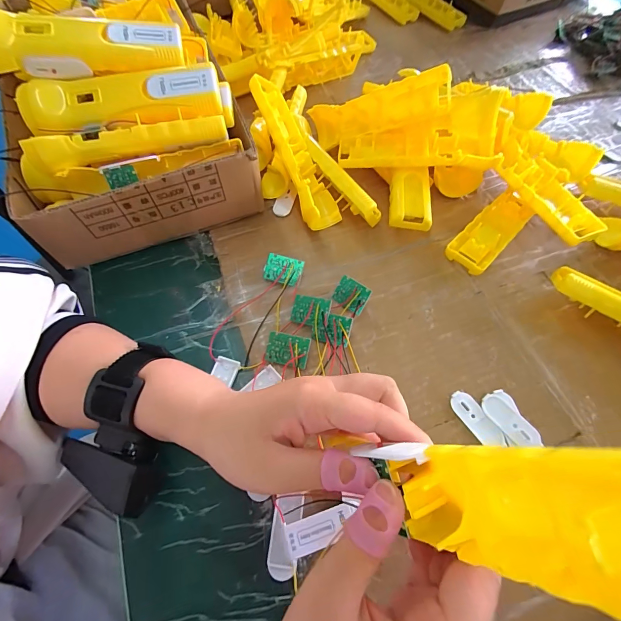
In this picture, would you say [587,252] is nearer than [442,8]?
Yes

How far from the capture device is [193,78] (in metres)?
0.29

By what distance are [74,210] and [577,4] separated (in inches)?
39.92

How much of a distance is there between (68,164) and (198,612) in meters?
0.35

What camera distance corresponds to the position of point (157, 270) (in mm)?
340

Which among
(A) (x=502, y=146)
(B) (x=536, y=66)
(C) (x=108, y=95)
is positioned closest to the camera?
(C) (x=108, y=95)

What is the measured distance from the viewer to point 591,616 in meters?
0.21

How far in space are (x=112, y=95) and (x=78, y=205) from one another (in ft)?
0.33

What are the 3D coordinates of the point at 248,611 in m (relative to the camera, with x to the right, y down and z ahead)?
(-0.040, 0.195, 0.219)

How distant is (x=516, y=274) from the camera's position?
0.34 m

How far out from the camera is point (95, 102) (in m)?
0.28

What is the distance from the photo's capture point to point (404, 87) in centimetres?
34.3

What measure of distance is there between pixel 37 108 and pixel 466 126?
0.39 m

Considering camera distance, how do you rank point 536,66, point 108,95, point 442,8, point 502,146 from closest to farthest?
point 108,95, point 502,146, point 536,66, point 442,8

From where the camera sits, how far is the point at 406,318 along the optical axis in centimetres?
31.5

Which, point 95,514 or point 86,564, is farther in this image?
point 95,514

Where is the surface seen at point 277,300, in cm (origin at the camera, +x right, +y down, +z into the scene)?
(-3.2, -1.0, 32.1)

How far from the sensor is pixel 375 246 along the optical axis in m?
0.35

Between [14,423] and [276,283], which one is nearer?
[14,423]

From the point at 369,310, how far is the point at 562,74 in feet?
1.85

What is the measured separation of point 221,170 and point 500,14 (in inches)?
25.37

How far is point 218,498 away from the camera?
0.25 m

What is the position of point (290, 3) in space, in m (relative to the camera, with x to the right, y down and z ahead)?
(-0.028, -0.438, 0.483)
